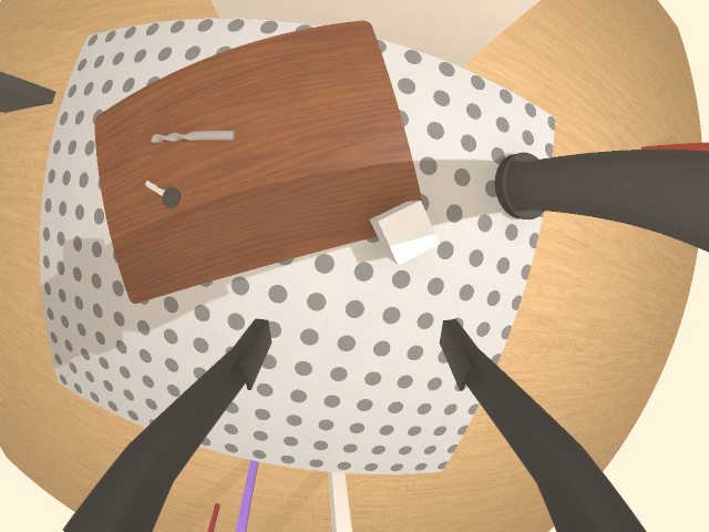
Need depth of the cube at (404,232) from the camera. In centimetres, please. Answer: The camera is 27.8 cm from the cube at (404,232).
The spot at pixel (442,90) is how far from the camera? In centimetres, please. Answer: Close to 29.9 cm.
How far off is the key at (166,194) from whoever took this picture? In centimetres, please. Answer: 28.4 cm from the camera.
